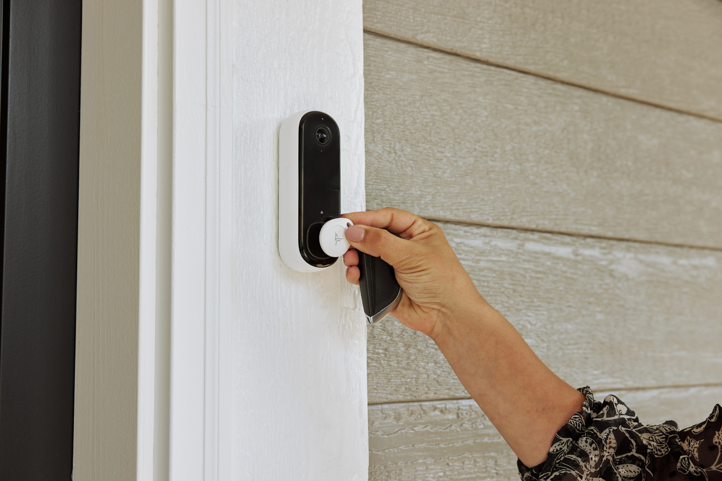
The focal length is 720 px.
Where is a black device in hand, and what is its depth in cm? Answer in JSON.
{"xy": [377, 288], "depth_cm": 61.2}
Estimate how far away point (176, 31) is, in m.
0.56
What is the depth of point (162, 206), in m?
0.56
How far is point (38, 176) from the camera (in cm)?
62.9
